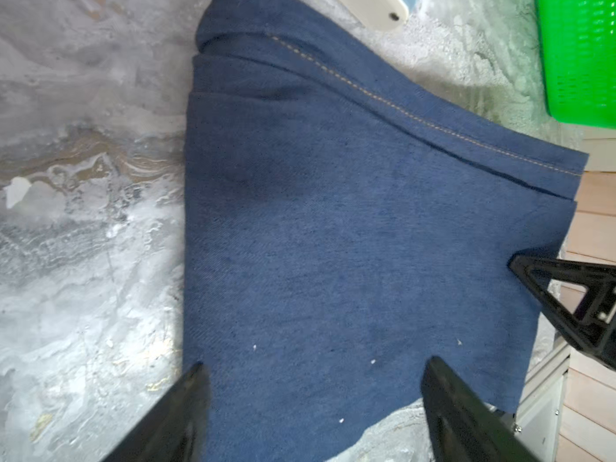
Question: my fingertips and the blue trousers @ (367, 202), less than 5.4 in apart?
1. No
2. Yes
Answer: 2

